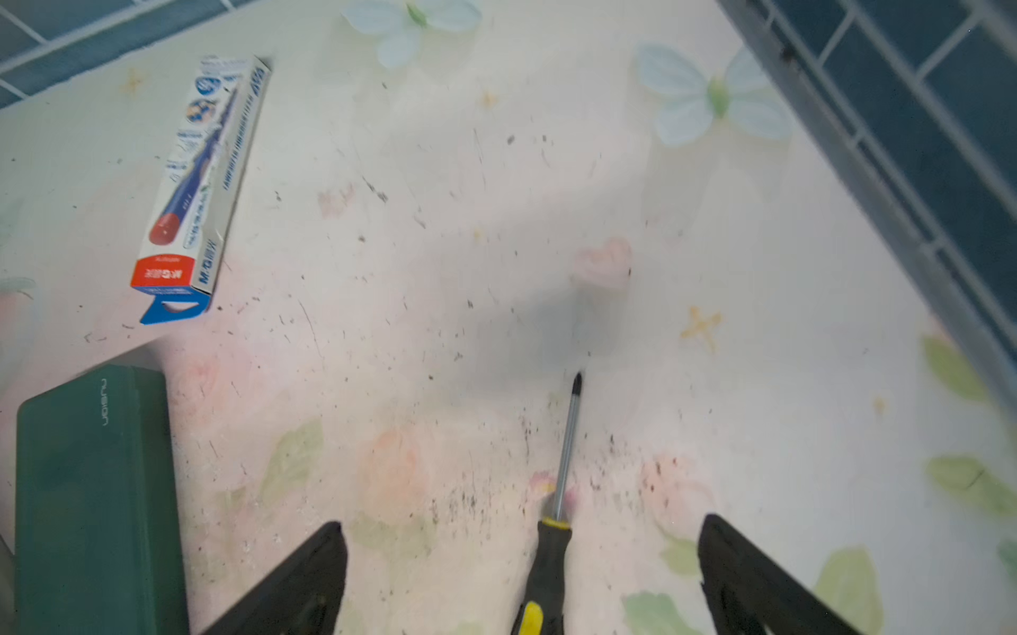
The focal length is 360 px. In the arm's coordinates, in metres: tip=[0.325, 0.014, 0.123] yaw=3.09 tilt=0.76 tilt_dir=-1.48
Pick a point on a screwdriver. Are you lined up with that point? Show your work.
Screwdriver: at (553, 549)
Spot straight below the gripper: (545, 484)
Offset right in the image ≈ 0.004 m
Offset up in the image ≈ -0.027 m
Image right, in the arm's axes = (cos(yaw), sin(yaw)) = (cos(3.09), sin(3.09)) = (-0.999, 0.052)
Image up, in the arm's axes = (-sin(yaw), cos(yaw)) = (-0.052, -0.999)
Move = offset right × image right + offset up × image up = 0.004 × (-0.999, 0.052) + (-0.027) × (-0.052, -0.999) = (-0.003, 0.027) m
Goal = tip + move = (0.325, 0.014) + (-0.003, 0.027) = (0.322, 0.041) m
Distance to move = √((-0.003)² + 0.027²) = 0.027 m
Lined up (within 0.02 m)? 0.027 ≥ 0.02, so no
